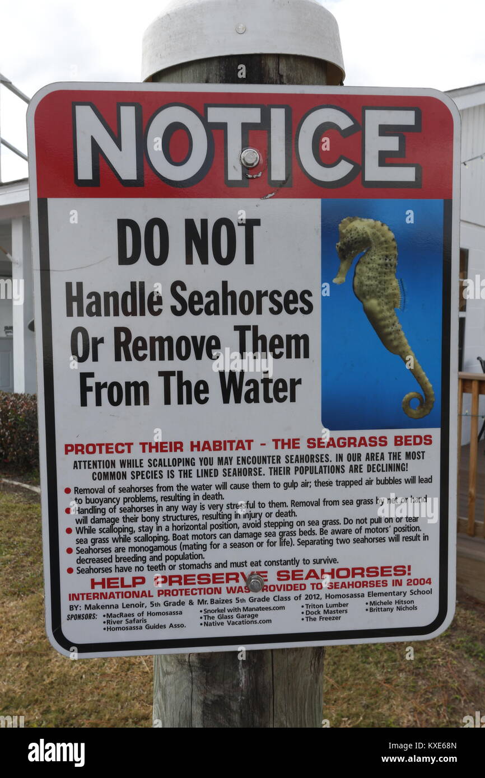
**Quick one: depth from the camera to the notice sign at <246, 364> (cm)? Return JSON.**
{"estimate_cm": 92.3}

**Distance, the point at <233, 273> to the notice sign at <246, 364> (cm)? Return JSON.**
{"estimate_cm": 9.9}

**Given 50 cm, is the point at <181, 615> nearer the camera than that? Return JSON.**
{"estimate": false}

